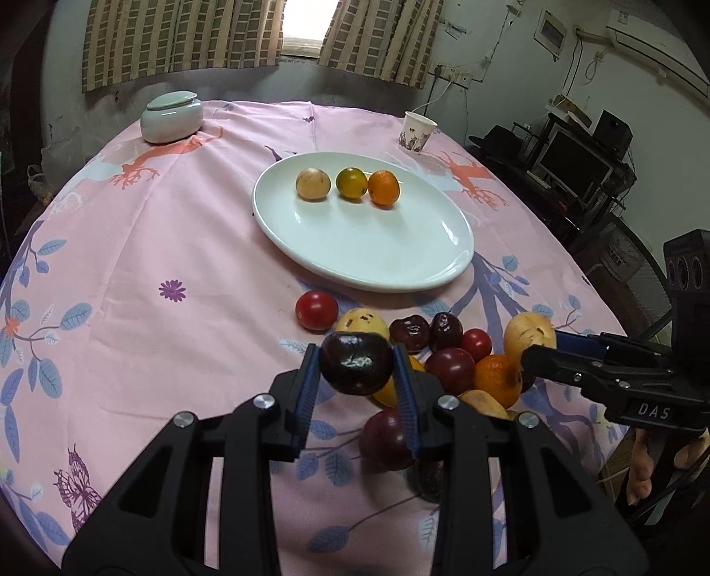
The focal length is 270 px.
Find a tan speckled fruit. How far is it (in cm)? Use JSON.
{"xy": [311, 180], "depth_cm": 29.5}
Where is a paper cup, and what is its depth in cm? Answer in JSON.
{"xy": [417, 129], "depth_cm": 48.5}
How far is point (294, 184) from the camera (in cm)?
32.0
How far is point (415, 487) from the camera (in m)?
0.139
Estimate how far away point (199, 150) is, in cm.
35.8
